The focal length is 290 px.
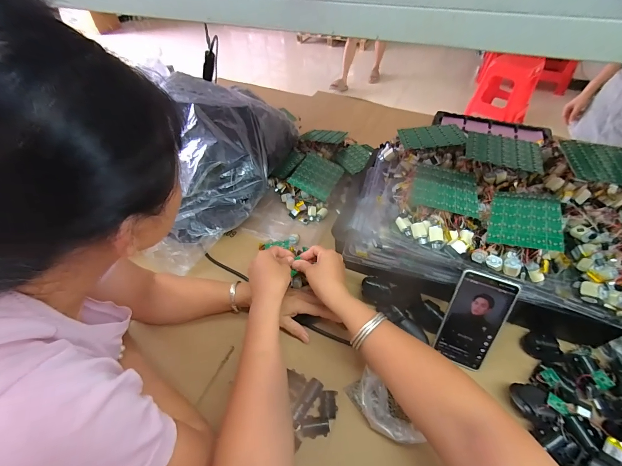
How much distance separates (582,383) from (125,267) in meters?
0.756

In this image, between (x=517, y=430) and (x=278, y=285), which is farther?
(x=278, y=285)

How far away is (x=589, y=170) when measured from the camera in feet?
1.681

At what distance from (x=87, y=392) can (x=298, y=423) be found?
304 millimetres

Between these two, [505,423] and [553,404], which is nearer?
[505,423]

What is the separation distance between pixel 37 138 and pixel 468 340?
1.839 feet

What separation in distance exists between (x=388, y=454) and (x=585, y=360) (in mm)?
358

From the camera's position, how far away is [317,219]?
0.731 metres

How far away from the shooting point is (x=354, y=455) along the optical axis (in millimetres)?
400

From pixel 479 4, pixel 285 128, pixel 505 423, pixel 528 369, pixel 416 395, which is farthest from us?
pixel 285 128

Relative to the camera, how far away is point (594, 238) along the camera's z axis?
1.453 ft

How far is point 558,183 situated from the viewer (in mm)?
507

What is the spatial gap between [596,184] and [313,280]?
51.8cm

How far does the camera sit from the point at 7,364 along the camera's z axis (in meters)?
0.203

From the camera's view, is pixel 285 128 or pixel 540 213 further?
pixel 285 128

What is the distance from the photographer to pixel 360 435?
0.412 meters

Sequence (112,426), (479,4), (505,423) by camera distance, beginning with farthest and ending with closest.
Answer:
1. (505,423)
2. (479,4)
3. (112,426)

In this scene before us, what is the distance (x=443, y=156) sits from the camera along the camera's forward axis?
0.597m

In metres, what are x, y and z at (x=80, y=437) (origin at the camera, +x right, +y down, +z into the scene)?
(-0.165, 0.146, 0.210)

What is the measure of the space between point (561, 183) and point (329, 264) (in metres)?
0.426

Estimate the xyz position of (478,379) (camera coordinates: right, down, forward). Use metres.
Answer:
(0.274, 0.240, 0.473)

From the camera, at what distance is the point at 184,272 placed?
615 mm

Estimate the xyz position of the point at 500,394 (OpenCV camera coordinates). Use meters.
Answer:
(0.296, 0.251, 0.450)
